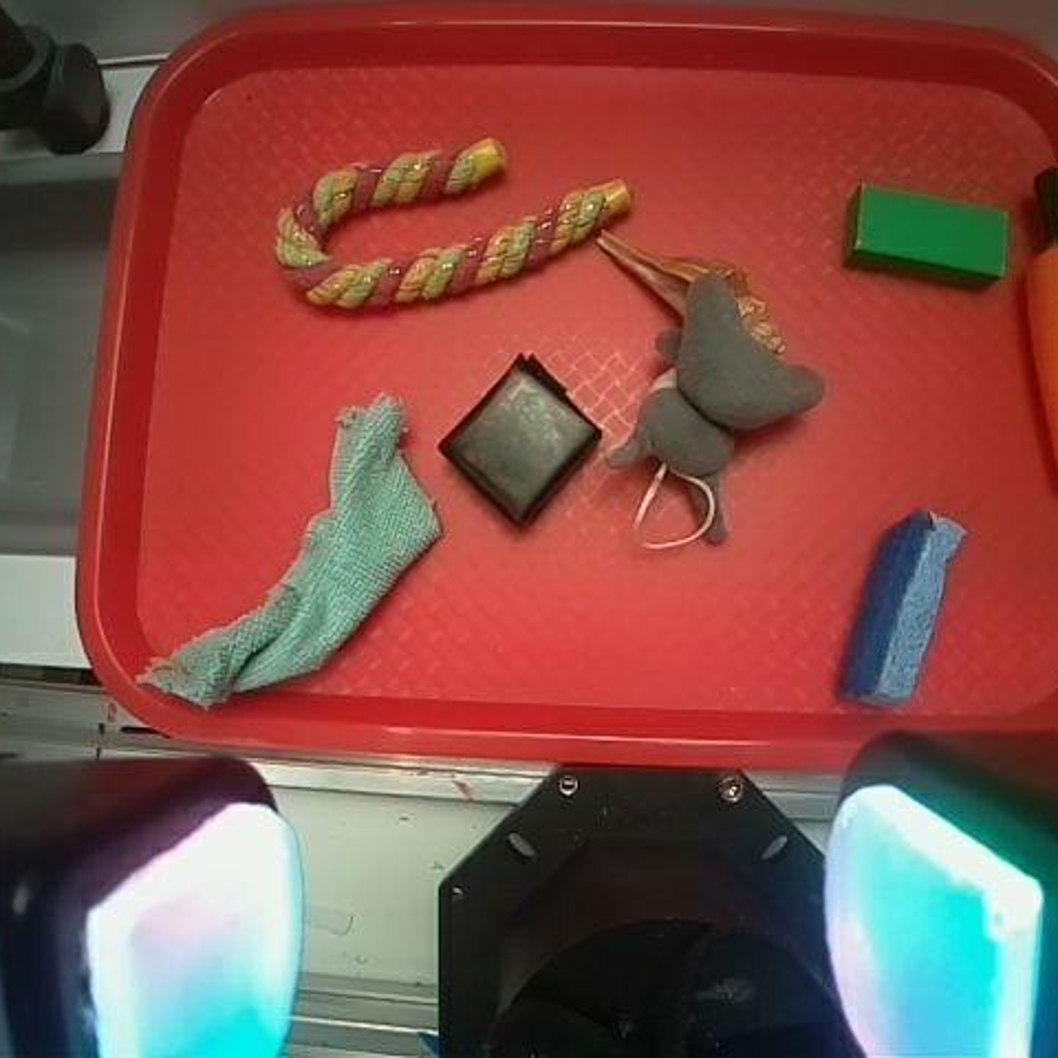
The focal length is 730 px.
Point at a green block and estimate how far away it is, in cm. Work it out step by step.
Pixel: (931, 236)
Edge pixels: (846, 222), (1009, 252)
Span in pixels = √((1009 - 846)² + (252 - 222)²) = 166 px
Actual span ≈ 6.7 cm
Depth = focal length × actual span / span in pixels = 730 × 6.7 / 166 = 29.5 cm
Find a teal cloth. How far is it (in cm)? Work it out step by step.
Pixel: (311, 560)
Edge pixels: (215, 704), (404, 457)
Span in pixels = √((404 - 215)² + (704 - 457)²) = 311 px
Actual span ≈ 11.6 cm
Depth = focal length × actual span / span in pixels = 730 × 11.6 / 311 = 27.2 cm
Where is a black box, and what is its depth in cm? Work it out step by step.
Pixel: (519, 441)
Edge pixels: (478, 490), (565, 393)
Span in pixels = √((565 - 478)² + (490 - 393)²) = 130 px
Actual span ≈ 4.7 cm
Depth = focal length × actual span / span in pixels = 730 × 4.7 / 130 = 26.4 cm
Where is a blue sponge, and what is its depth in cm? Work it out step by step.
Pixel: (902, 607)
Edge pixels: (868, 705), (929, 511)
Span in pixels = √((929 - 868)² + (705 - 511)²) = 203 px
Actual span ≈ 7.3 cm
Depth = focal length × actual span / span in pixels = 730 × 7.3 / 203 = 26.3 cm
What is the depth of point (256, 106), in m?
0.30
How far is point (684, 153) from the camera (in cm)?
29.7
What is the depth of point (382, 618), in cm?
27.9
